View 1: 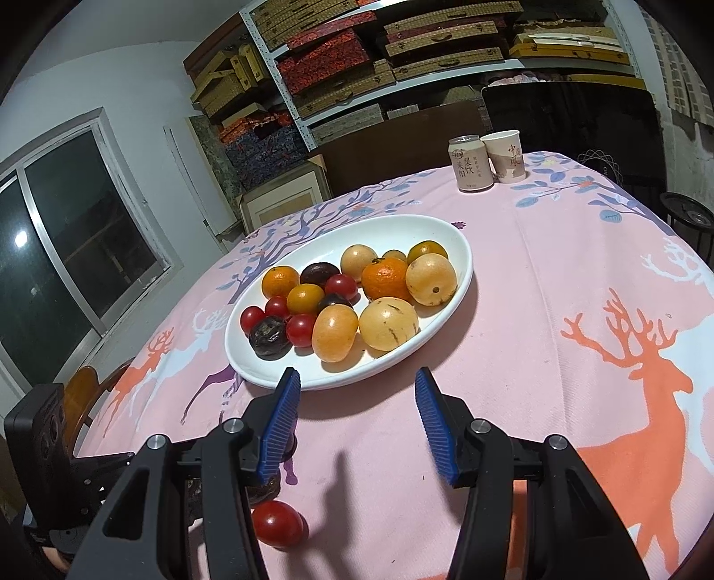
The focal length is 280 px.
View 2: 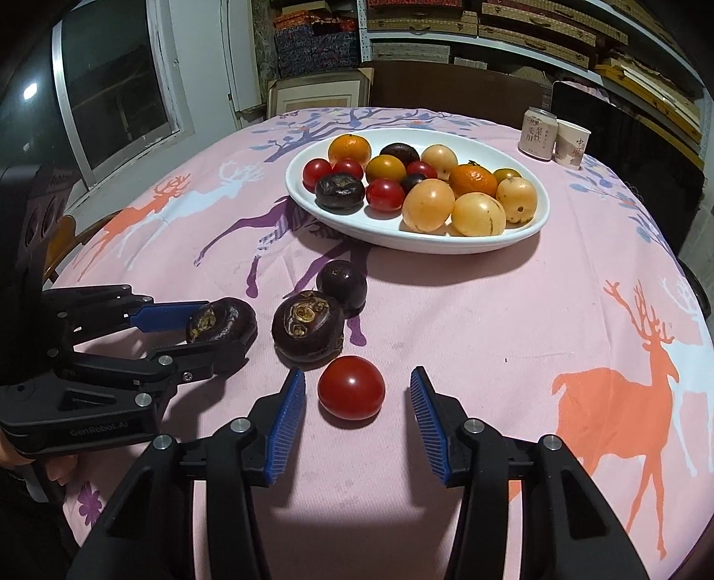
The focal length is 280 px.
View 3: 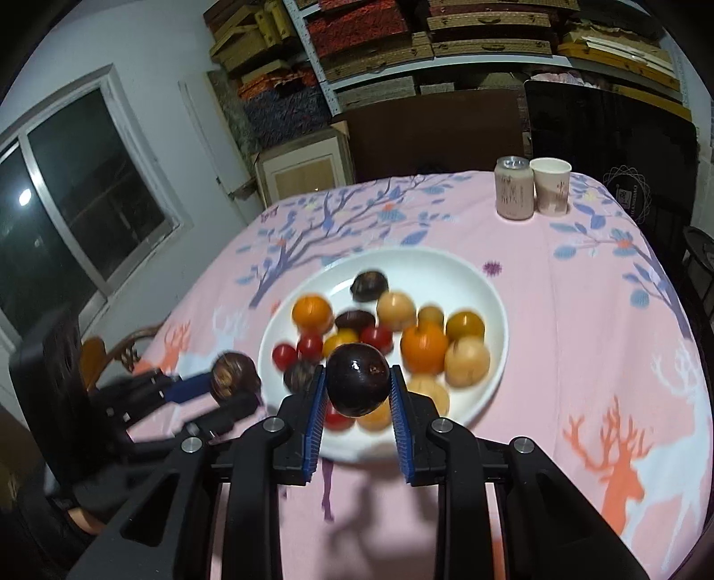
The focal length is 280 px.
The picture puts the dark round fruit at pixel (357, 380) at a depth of 103 mm.
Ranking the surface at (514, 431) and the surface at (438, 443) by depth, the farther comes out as the surface at (514, 431).
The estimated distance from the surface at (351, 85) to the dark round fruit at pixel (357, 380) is 1447 mm.
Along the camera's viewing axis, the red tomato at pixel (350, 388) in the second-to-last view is 113 mm out.
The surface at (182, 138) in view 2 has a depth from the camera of 993 mm.
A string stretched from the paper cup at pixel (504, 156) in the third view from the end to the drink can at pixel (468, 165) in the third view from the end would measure 67 mm.
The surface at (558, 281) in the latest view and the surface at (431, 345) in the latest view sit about 195 mm from each other.
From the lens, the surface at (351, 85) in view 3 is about 1038 mm away.
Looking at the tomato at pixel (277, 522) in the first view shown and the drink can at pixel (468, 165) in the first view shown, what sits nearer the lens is the tomato.
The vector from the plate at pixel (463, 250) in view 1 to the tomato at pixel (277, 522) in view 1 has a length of 243 mm.
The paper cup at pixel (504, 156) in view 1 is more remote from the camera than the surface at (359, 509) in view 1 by 233 mm.
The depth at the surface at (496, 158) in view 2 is 269 mm.
